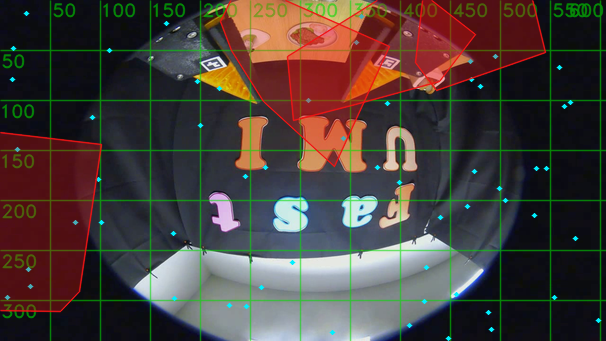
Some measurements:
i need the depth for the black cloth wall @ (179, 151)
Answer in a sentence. The z-distance from the camera to the black cloth wall @ (179, 151) is 735 mm.
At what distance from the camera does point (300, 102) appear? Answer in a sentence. The distance between the lens and point (300, 102) is 736 mm.
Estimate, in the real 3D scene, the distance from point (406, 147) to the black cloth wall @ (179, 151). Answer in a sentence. The distance separating point (406, 147) and the black cloth wall @ (179, 151) is roughly 1447 mm.
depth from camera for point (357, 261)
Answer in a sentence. Point (357, 261) is at a depth of 1148 mm.
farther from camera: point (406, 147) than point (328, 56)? yes
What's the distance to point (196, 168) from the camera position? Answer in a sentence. Point (196, 168) has a depth from the camera of 769 mm.
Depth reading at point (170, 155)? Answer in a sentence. The distance from the camera to point (170, 155) is 716 mm.
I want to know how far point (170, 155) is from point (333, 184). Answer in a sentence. The distance separating point (170, 155) and point (333, 184) is roughly 1007 mm.
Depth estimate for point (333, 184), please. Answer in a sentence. The camera sees point (333, 184) at a depth of 826 mm.
